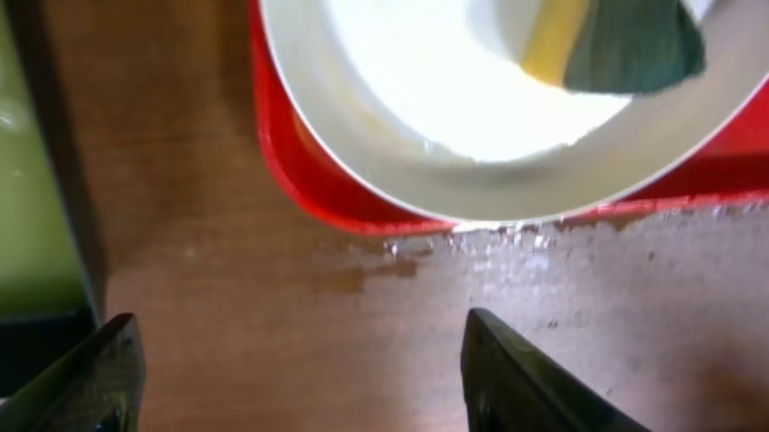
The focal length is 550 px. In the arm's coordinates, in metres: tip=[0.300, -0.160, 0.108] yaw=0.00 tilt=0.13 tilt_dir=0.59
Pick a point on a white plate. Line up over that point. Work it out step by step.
White plate: pixel (474, 144)
Spot straight below the gripper: (274, 138)
Offset right in the picture ~ 0.078 m
Offset up in the picture ~ -0.011 m
Picture right, in the arm's axes = (cos(yaw), sin(yaw)) = (cos(0.00), sin(0.00)) = (1.000, 0.000)
Picture up, in the arm's axes = (-sin(yaw), cos(yaw)) = (0.000, 1.000)
Move = offset right * picture right + offset up * picture up = 0.078 * (1.000, 0.000) + (-0.011) * (0.000, 1.000) = (0.078, -0.011) m
Target = tip + move = (0.300, -0.160) + (0.078, -0.011) = (0.378, -0.171) m
Distance to move = sqrt(0.078**2 + (-0.011)**2) = 0.079 m
Already lined up (within 0.02 m)? 0.079 >= 0.02, so no
